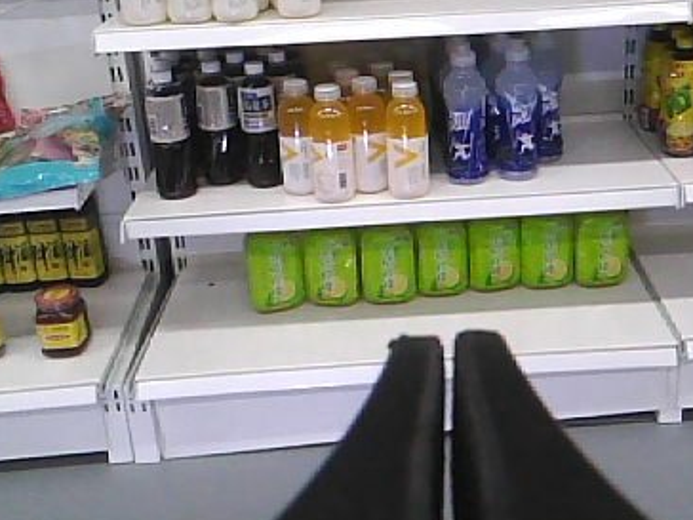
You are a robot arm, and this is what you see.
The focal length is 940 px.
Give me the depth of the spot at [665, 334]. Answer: Around 155.1 centimetres.
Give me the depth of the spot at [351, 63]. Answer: Around 161.6 centimetres.
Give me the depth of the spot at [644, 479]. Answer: Around 149.1 centimetres.
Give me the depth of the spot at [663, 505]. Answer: Around 143.2 centimetres.
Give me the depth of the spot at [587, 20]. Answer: Around 133.6 centimetres.
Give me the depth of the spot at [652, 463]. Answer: Around 152.0 centimetres.
